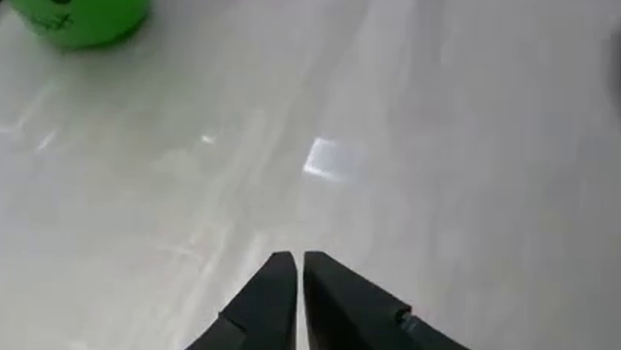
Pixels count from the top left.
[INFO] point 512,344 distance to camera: 30.6 centimeters
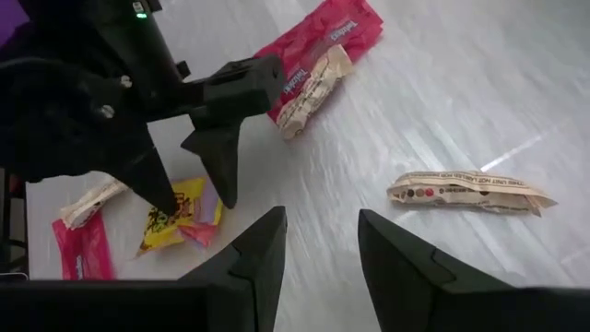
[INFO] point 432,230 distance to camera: 18.0 centimeters
